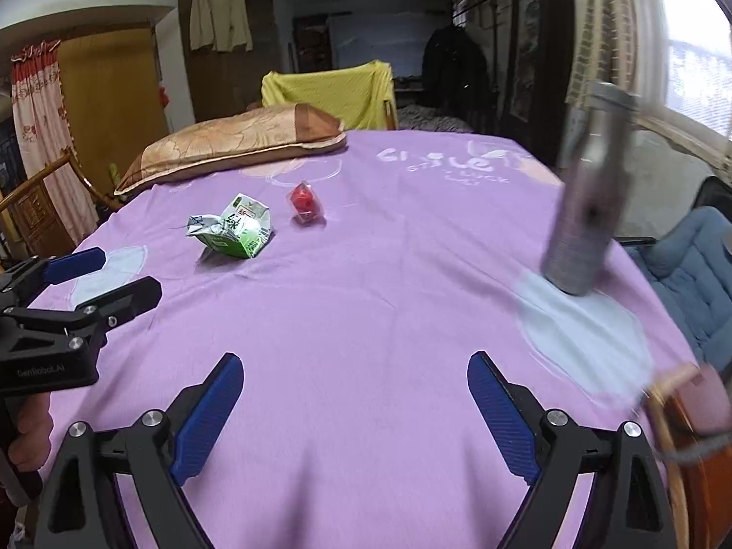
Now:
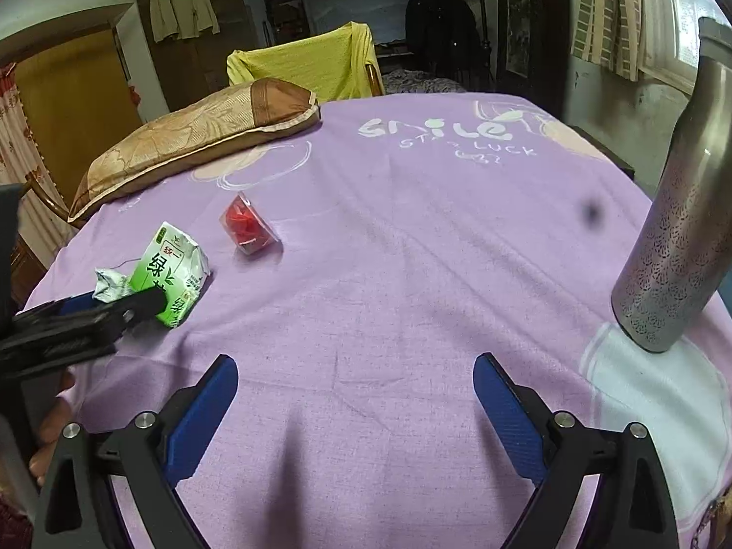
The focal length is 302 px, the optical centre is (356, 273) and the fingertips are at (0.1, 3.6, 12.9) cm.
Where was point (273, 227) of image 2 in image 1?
[317, 209]
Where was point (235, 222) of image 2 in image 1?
[298, 199]
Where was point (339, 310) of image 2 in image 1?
[361, 252]
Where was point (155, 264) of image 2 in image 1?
[231, 221]
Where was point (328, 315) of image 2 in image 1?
[354, 255]
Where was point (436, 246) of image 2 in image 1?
[427, 226]
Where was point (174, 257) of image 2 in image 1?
[247, 216]
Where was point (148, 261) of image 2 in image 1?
[226, 218]
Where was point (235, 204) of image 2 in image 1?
[299, 187]
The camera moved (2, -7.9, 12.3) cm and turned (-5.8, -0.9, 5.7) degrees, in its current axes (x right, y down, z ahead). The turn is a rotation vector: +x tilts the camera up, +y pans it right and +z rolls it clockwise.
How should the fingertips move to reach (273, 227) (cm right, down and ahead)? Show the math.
Same point in image 1: (317, 209)
Lens distortion: small
With the camera's turn undone = (317, 209) rotated by (5.8, 0.9, -5.7) degrees = (313, 181)
Shift in y = 181 - 227 = -46 px
Pixels from centre = 181 - 273 = -92 px
Depth = (focal length * move down - pixels from centre * move ahead) / shift = (302 * (-7.9) - (-92) * 12.3) / (-46) = (-2385.8 - (-1131.6)) / (-46) = -1254.2 / (-46) = 27.3 cm
Right of the camera ≈ -7.8 cm
Down from the camera ≈ -4.4 cm
Offset = (right, down, depth) - fingertips = (-7.8, -4.4, 27.3) - (0.1, 3.6, 12.9) = (-7.9, -8.0, 14.4) cm
Would closing now pinch that exact spot? no
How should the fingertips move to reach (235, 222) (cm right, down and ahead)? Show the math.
Same point in image 1: (298, 199)
Lens distortion: too large to triangulate
Depth ≈ 22.6 cm
Right of the camera ≈ -9.7 cm
Down from the camera ≈ -4.1 cm
Offset = (right, down, depth) - fingertips = (-9.7, -4.1, 22.6) - (0.1, 3.6, 12.9) = (-9.8, -7.7, 9.7) cm
Would closing now pinch that exact spot? no
